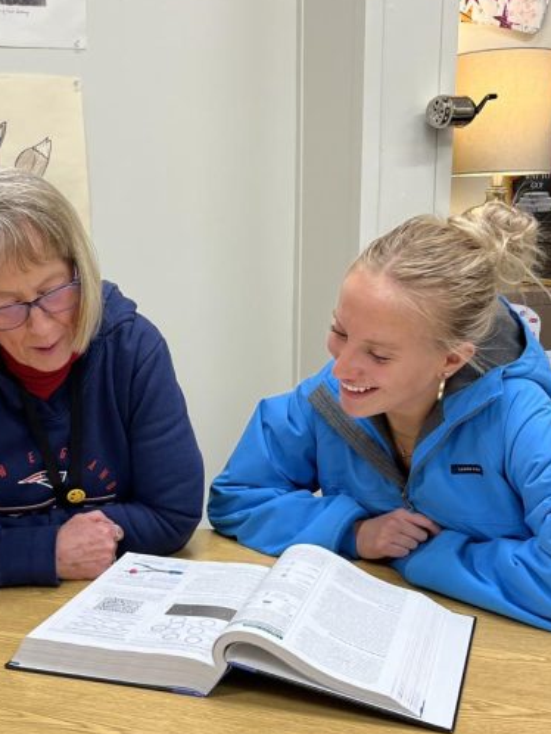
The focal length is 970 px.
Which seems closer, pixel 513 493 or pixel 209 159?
pixel 513 493

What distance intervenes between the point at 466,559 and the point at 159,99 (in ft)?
5.10

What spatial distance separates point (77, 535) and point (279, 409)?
0.41m

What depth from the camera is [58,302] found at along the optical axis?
4.49 ft

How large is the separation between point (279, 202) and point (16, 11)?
79 cm

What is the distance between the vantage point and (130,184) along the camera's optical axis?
2.44 meters

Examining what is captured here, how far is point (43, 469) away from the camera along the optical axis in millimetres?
1494

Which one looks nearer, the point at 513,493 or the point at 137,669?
the point at 137,669

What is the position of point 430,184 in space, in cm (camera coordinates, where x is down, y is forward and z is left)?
(-44, 246, -37)

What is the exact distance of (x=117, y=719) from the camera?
38.7 inches

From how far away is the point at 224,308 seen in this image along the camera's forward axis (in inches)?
102

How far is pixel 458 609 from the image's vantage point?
129 centimetres

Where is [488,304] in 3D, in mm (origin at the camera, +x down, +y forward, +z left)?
(-83, 1376, -291)

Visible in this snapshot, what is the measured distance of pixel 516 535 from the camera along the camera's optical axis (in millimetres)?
1367

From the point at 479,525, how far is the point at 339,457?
0.25 m

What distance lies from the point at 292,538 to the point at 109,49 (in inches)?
56.5

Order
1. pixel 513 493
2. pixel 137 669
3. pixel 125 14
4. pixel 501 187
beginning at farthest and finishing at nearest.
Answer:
pixel 501 187 → pixel 125 14 → pixel 513 493 → pixel 137 669

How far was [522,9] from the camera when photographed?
2.92 metres

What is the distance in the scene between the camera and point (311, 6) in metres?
2.51

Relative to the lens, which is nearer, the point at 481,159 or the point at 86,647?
the point at 86,647

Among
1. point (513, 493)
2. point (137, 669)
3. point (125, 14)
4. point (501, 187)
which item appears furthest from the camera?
point (501, 187)

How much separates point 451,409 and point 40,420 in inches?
24.3

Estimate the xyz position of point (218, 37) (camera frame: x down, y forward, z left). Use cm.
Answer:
(-81, 249, 14)
